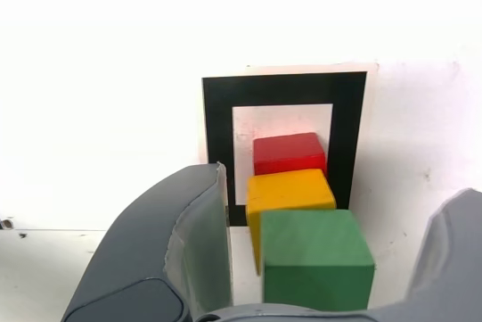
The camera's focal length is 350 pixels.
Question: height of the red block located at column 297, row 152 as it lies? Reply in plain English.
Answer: It stands 38 millimetres high.

